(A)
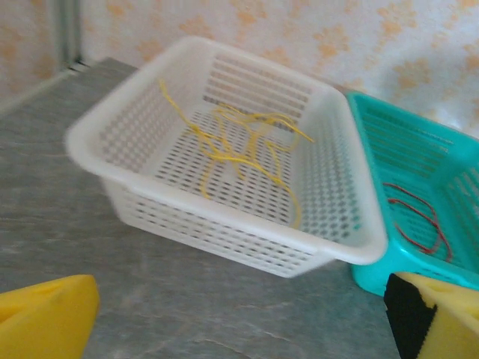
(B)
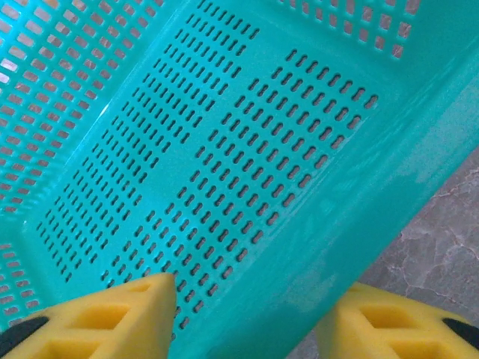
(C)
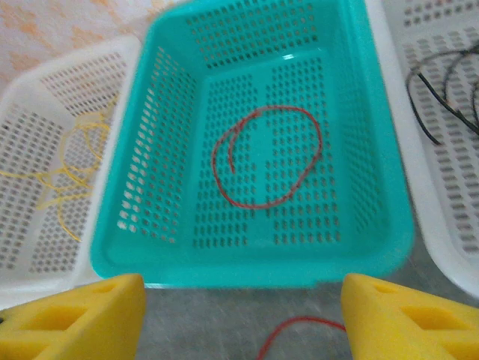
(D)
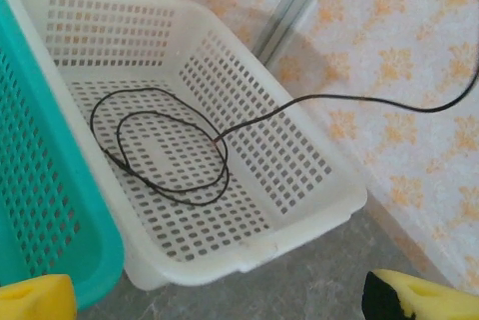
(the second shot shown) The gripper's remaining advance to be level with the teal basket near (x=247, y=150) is 4 in.
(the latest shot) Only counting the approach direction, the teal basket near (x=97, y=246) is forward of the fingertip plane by 4 in.
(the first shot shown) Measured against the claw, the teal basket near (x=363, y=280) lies right.
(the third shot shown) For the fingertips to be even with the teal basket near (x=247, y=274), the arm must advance 3 in.
